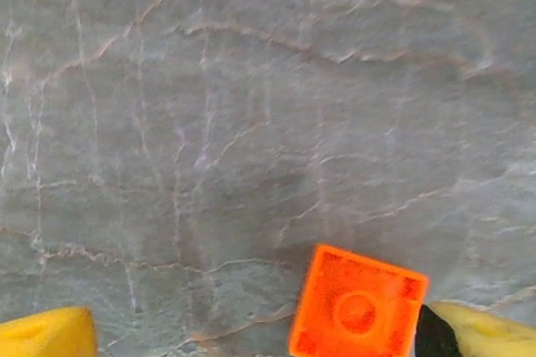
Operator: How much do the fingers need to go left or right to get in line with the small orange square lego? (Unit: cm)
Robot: 3.1 centimeters to the right
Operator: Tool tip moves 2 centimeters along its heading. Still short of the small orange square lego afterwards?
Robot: yes
